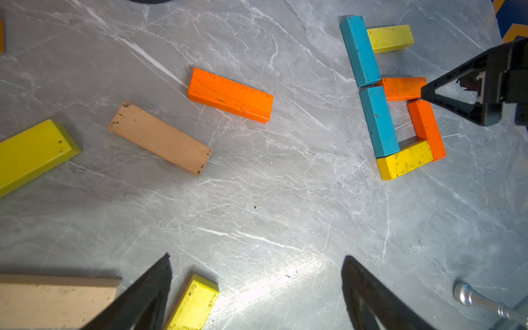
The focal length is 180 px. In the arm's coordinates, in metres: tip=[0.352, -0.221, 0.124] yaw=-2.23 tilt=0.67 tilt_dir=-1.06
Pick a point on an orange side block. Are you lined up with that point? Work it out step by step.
Orange side block: pixel (402, 88)
Where the gripper would land, going straight down: (229, 227)
Gap right in the image ≈ 0.246 m
Gap up in the image ≈ 0.171 m
Image right, in the arm's axes = (cos(yaw), sin(yaw)) = (cos(-2.23), sin(-2.23)) = (-0.612, -0.790)
Image up, in the arm's axes = (-sin(yaw), cos(yaw)) = (0.790, -0.612)
Move = gap right × image right + gap up × image up = 0.246 × (-0.612, -0.790) + 0.171 × (0.790, -0.612) = (-0.015, -0.299) m
New position = tip + move = (0.352, -0.221) + (-0.015, -0.299) = (0.337, -0.520) m
Length of the move = √((-0.015)² + (-0.299)²) = 0.299 m
Lined up (within 0.02 m)? 0.299 ≥ 0.02, so no
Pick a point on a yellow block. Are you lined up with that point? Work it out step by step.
Yellow block: pixel (406, 161)
Where the gripper would land, going straight down: (229, 227)
Gap right in the image ≈ 0.240 m
Gap up in the image ≈ 0.072 m
Image right, in the arm's axes = (cos(yaw), sin(yaw)) = (cos(-2.23), sin(-2.23)) = (-0.612, -0.790)
Image up, in the arm's axes = (-sin(yaw), cos(yaw)) = (0.790, -0.612)
Move = gap right × image right + gap up × image up = 0.240 × (-0.612, -0.790) + 0.072 × (0.790, -0.612) = (-0.090, -0.234) m
New position = tip + move = (0.352, -0.221) + (-0.090, -0.234) = (0.262, -0.455) m
Length of the move = √((-0.090)² + (-0.234)²) = 0.251 m
Lined up (within 0.02 m)? 0.251 ≥ 0.02, so no
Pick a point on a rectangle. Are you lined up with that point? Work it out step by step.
Rectangle: pixel (134, 124)
Where the gripper would land, going straight down: (229, 227)
Gap right in the image ≈ -0.089 m
Gap up in the image ≈ 0.093 m
Image right, in the arm's axes = (cos(yaw), sin(yaw)) = (cos(-2.23), sin(-2.23)) = (-0.612, -0.790)
Image up, in the arm's axes = (-sin(yaw), cos(yaw)) = (0.790, -0.612)
Move = gap right × image right + gap up × image up = -0.089 × (-0.612, -0.790) + 0.093 × (0.790, -0.612) = (0.128, 0.013) m
New position = tip + move = (0.352, -0.221) + (0.128, 0.013) = (0.480, -0.208) m
Length of the move = √(0.128² + 0.013²) = 0.129 m
Lined up (within 0.02 m)? 0.129 ≥ 0.02, so no
